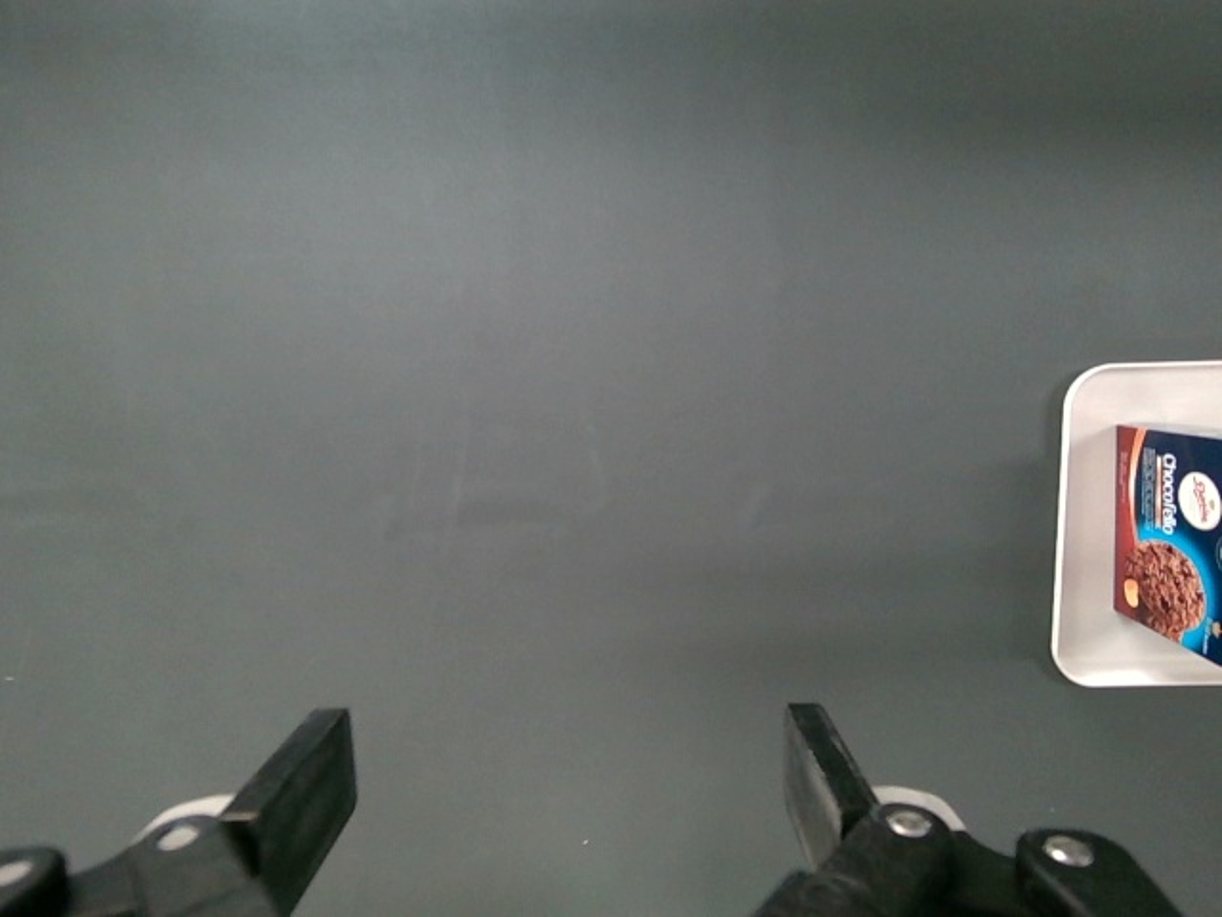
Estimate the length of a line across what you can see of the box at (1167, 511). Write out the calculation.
Actual span ≈ 15.3 cm
Edges: (1167, 428), (1167, 637)
Apparent span = 637 - 428 = 209 px
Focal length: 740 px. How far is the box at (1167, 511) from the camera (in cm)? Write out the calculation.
Depth = focal length * actual span / apparent span = 740 * 15.3 / 209 = 54.2 cm
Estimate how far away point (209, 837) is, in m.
0.10
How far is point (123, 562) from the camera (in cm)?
61.5
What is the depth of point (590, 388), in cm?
58.9
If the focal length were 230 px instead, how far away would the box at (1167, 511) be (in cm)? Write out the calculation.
Depth = focal length * actual span / apparent span = 230 * 15.3 / 209 = 16.8 cm
